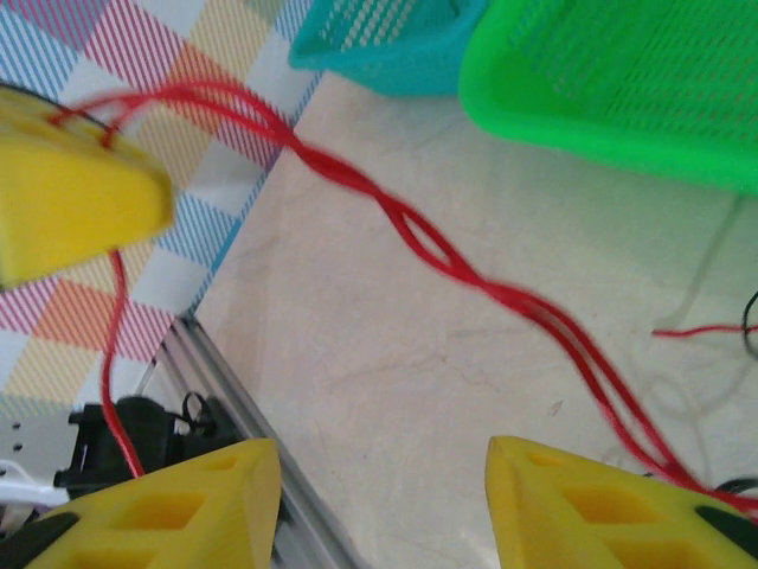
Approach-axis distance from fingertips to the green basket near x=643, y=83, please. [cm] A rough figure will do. 26 centimetres from the fingertips.
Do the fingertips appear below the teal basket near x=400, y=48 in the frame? Yes.
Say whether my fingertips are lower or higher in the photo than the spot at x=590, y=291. In the photo, the fingertips appear lower than the spot at x=590, y=291.
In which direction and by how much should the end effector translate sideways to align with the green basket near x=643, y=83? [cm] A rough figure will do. Estimate: 17 centimetres to the right.
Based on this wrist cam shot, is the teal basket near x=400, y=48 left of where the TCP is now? No.
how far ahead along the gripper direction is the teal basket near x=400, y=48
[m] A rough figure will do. Approximately 0.30 metres.
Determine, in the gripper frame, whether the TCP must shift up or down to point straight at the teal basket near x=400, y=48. The gripper should go up.
